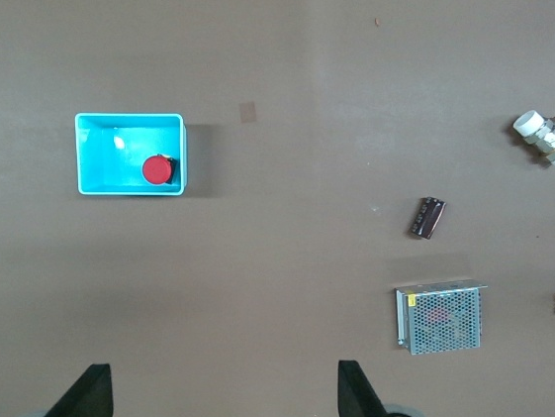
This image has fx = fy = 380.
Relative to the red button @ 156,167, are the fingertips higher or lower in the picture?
lower
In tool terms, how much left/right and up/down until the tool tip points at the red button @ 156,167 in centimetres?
left by 11.6; up by 10.9
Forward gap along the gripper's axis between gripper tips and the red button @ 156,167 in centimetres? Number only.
35.6
